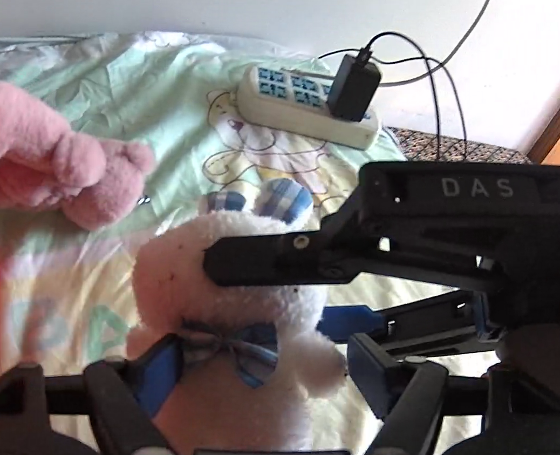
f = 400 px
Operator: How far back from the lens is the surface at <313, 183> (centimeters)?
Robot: 39.0
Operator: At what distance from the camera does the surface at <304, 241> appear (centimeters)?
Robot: 13.1
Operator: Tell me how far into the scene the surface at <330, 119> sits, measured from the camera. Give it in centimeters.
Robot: 43.6
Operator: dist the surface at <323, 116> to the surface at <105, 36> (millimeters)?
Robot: 310
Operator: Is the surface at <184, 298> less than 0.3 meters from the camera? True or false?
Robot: True
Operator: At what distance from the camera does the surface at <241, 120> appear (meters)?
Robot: 0.434
